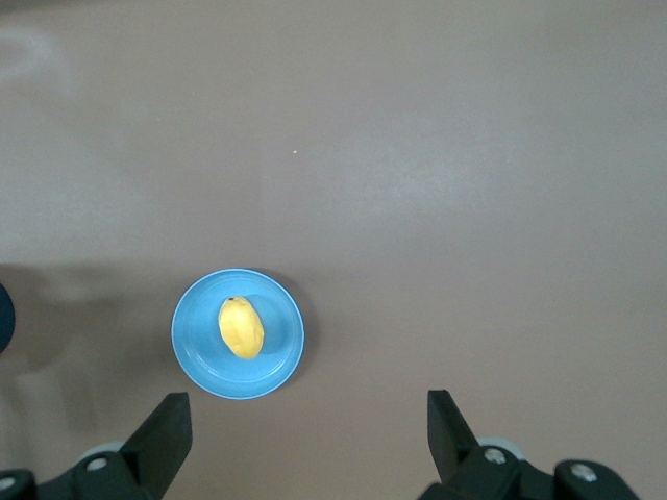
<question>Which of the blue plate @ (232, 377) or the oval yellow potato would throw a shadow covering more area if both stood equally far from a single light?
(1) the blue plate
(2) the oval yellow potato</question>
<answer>1</answer>
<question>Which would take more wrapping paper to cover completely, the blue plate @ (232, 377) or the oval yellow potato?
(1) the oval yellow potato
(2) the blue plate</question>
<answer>2</answer>
